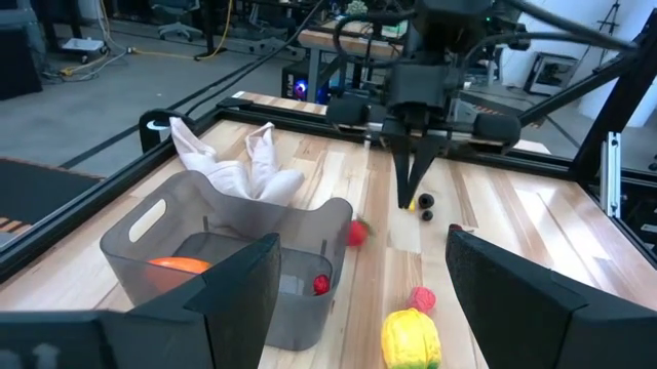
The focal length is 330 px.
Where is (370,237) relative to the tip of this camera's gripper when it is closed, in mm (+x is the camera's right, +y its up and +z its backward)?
(39, -45, -323)

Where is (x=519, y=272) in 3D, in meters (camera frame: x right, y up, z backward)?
(0.042, -0.019, -0.073)

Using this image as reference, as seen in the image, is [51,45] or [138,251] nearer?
[138,251]

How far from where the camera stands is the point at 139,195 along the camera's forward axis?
44.5 centimetres

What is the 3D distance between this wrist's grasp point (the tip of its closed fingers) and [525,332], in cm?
5.2

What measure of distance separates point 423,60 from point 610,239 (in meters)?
0.422

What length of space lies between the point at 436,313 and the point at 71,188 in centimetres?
204.6

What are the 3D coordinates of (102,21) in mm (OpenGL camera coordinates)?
(-2620, 1908, -3748)

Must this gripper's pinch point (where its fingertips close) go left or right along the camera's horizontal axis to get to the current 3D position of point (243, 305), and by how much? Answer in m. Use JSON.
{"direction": "left", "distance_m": 0.030}

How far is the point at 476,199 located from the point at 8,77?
3430 millimetres

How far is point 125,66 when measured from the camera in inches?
139.76

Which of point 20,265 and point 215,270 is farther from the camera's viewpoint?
point 20,265

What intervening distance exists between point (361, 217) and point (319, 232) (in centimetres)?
10.4

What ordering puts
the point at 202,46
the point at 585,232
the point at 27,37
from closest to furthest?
the point at 585,232 → the point at 27,37 → the point at 202,46

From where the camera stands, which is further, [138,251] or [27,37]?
[27,37]

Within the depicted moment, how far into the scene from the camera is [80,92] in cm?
280.4

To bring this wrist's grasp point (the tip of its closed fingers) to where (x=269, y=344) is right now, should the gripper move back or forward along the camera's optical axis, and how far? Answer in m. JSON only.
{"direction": "forward", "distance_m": 0.182}

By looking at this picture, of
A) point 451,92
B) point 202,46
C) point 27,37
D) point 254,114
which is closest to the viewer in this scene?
point 451,92

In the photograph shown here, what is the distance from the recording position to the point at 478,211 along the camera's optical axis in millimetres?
516

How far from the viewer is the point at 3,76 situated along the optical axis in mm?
2466

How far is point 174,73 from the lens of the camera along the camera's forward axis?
3522 millimetres

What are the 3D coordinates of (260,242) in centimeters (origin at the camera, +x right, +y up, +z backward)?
(-2.1, -1.6, -9.7)

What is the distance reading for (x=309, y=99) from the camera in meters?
2.108

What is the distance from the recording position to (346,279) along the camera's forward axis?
0.368 meters

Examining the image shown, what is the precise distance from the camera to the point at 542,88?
459.4 cm

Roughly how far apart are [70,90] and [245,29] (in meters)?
2.386

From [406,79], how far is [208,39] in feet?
15.127
